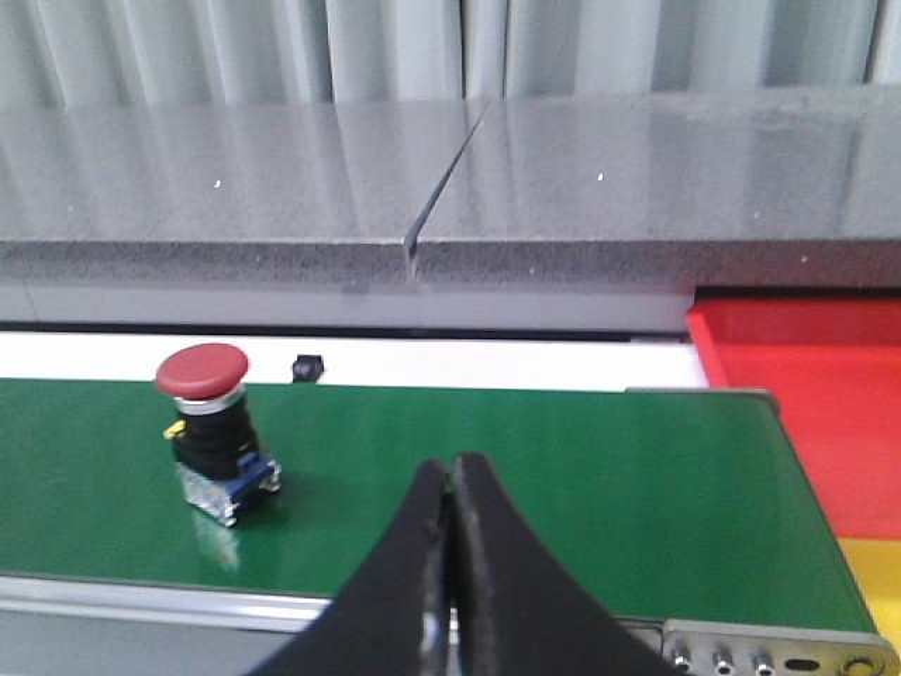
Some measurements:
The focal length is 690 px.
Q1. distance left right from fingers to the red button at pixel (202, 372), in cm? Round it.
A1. 10 cm left

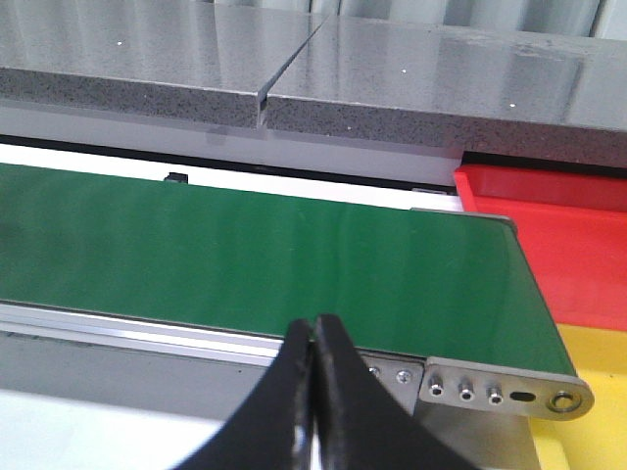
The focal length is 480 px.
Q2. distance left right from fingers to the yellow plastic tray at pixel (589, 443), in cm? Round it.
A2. 16 cm right

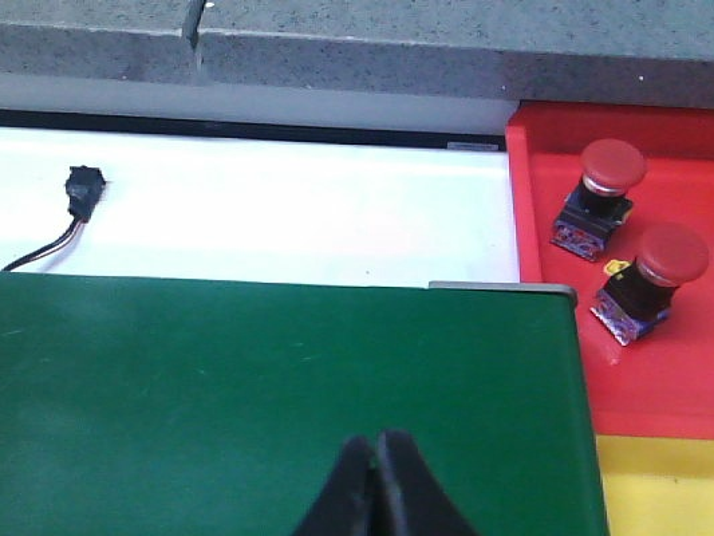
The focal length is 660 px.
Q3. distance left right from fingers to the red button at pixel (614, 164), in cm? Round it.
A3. 14 cm right

